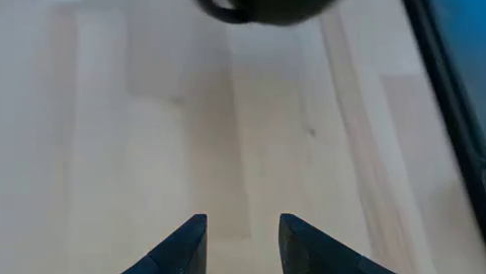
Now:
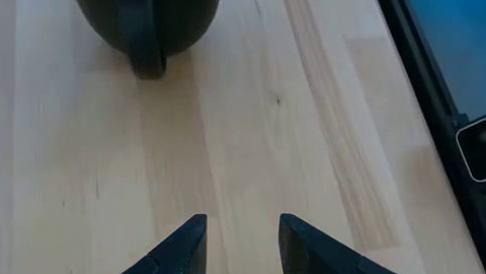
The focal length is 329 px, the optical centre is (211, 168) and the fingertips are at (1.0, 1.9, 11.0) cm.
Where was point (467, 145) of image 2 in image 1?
out of view
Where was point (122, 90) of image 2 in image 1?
[168, 114]
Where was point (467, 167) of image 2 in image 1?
out of view
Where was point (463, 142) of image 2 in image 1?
out of view
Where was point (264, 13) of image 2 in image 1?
[304, 52]
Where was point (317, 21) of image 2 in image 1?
[354, 59]
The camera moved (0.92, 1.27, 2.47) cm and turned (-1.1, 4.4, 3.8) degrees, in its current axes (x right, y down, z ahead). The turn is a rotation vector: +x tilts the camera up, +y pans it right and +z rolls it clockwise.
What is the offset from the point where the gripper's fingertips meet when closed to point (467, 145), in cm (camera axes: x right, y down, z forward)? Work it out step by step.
Match in image 1: out of view, so can't triangulate
Depth by eye ≈ 25.0 cm
Right of the camera ≈ 19.7 cm
Down from the camera ≈ -1.8 cm
Offset = (right, down, depth) − fingertips = (19.7, -1.8, 25.0) − (1.0, 1.9, 11.0) = (18.7, -3.7, 14.0) cm
Between the fingers? no
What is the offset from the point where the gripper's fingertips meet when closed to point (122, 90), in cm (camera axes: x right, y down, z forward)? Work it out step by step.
Match in image 1: (168, 114)
Lens distortion: small
Corrected for the turn = (168, 114) rotated by (1.1, -4.4, -3.8) degrees = (138, 111)
Disparity in y = 111 − 90 = 21 px
Pixels from centre = 111 − 168 = -57 px
Depth = (focal length × move down − pixels from centre × move ahead) ÷ disparity = (329 × 1.27 − (-57) × 2.47) ÷ 21 = (417.83 − (-140.79)) ÷ 21 = 558.62 ÷ 21 = 26.6 cm
Right of the camera = (x − centre x) × depth ÷ focal length = (122 − 211) × 26.6 ÷ 329 = -7.2 cm
Down from the camera = (y − centre y) × depth ÷ focal length = (90 − 168) × 26.6 ÷ 329 = -6.3 cm
Offset = (right, down, depth) − fingertips = (-7.2, -6.3, 26.6) − (1.0, 1.9, 11.0) = (-8.2, -8.2, 15.6) cm
Between the fingers? no
